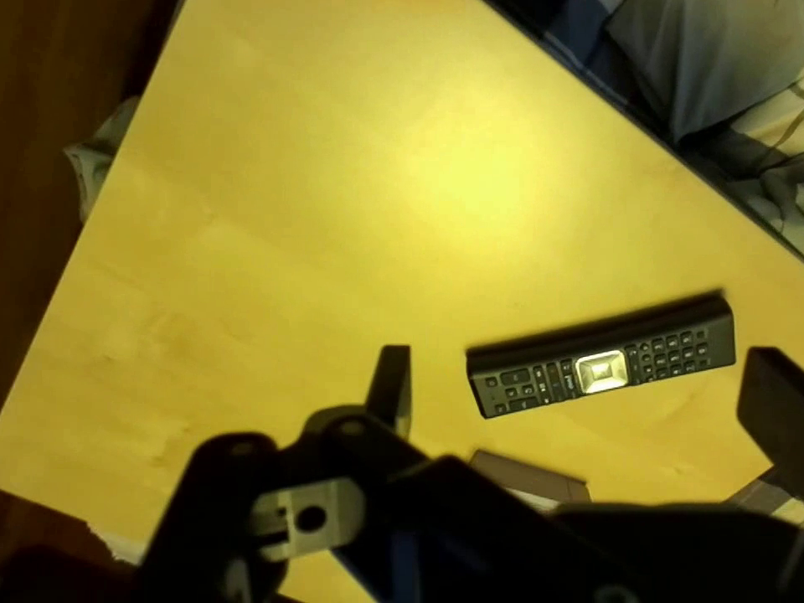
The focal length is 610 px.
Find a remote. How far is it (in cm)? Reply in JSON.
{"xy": [658, 344], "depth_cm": 42.1}
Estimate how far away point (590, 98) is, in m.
0.36
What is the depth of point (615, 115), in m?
0.36
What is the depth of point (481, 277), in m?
0.42
